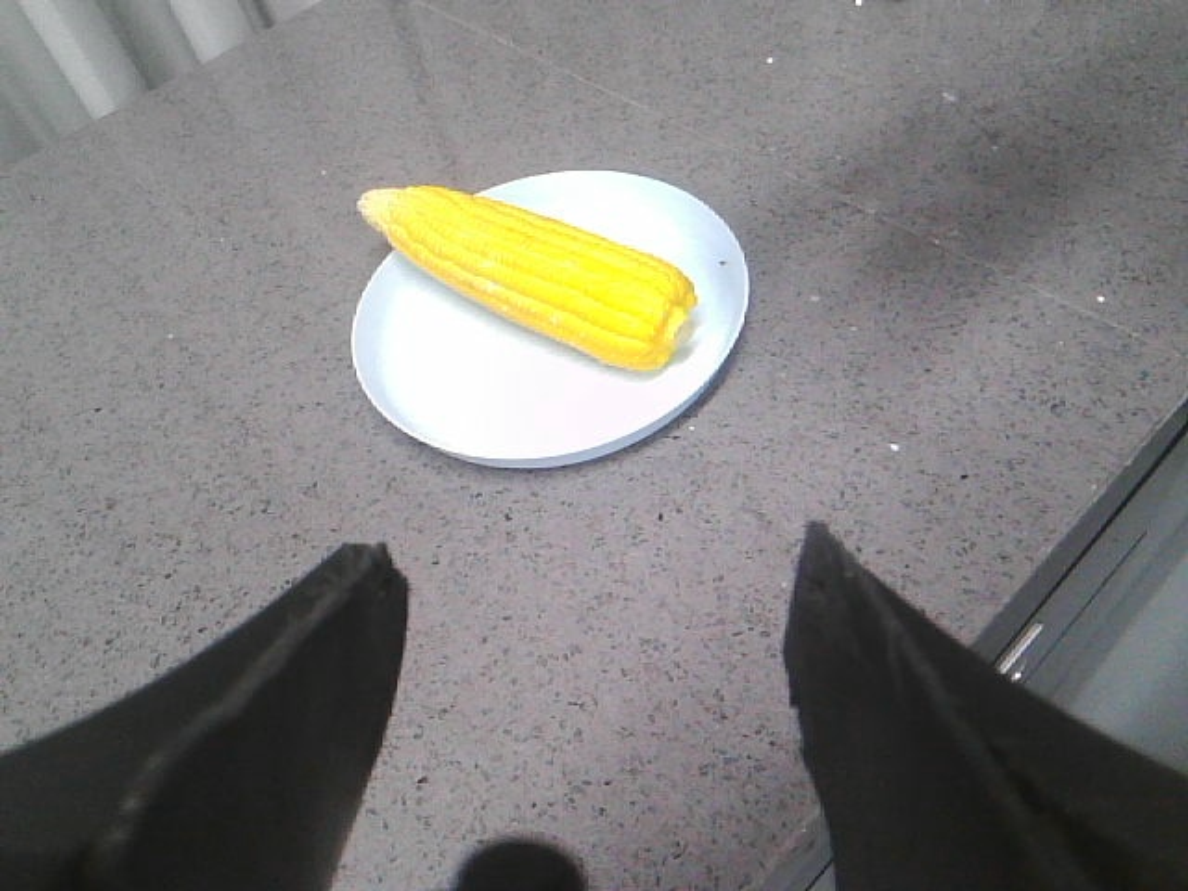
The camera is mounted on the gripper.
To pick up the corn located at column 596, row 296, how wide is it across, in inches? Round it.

2 inches

